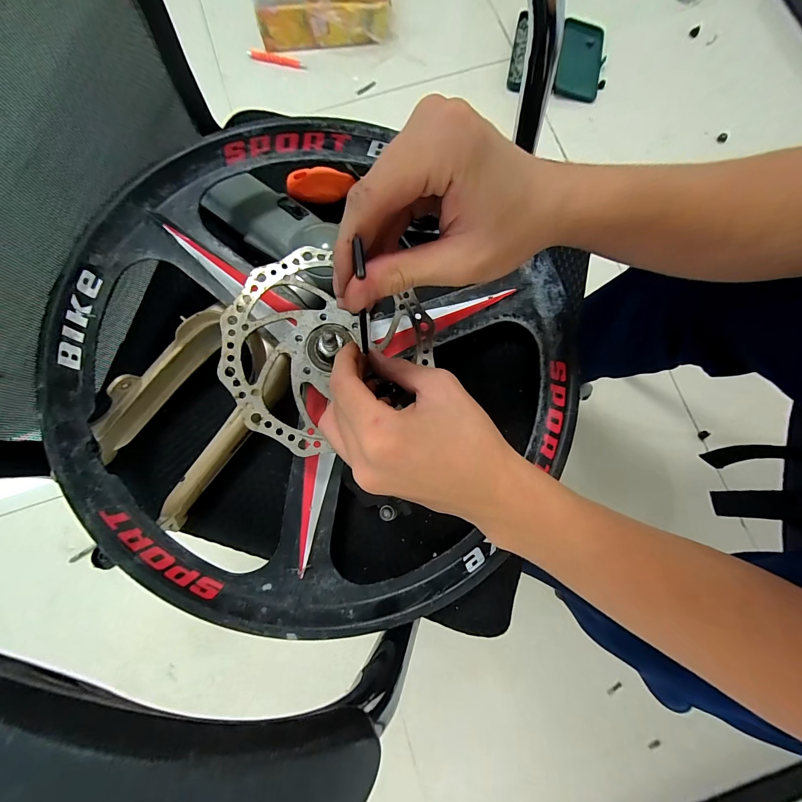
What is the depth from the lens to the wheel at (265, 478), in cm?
27.6
